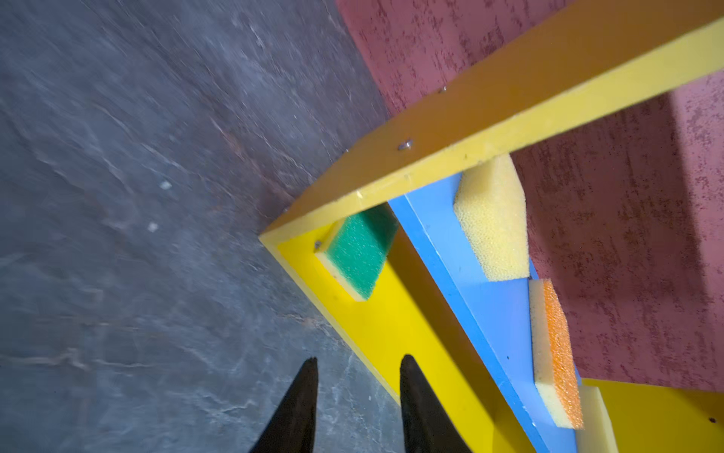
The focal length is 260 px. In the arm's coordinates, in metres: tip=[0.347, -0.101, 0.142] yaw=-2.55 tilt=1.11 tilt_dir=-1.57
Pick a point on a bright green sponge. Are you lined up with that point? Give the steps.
Bright green sponge: at (358, 251)
Spot straight below the gripper: (217, 350)
Offset right in the image ≈ 0.109 m
Offset up in the image ≈ 0.082 m
Image right, in the arm's axes = (cos(yaw), sin(yaw)) = (cos(-2.55), sin(-2.55)) = (-0.830, -0.558)
Image up, in the arm's axes = (-sin(yaw), cos(yaw)) = (0.558, -0.830)
Move = offset right · image right + offset up · image up = 0.109 · (-0.830, -0.558) + 0.082 · (0.558, -0.830) = (-0.045, -0.129) m
Goal = tip + move = (0.347, -0.101) + (-0.045, -0.129) = (0.302, -0.230) m
Length of the move = √((-0.045)² + (-0.129)²) = 0.137 m
Lined up (within 0.02 m)? 0.137 ≥ 0.02, so no
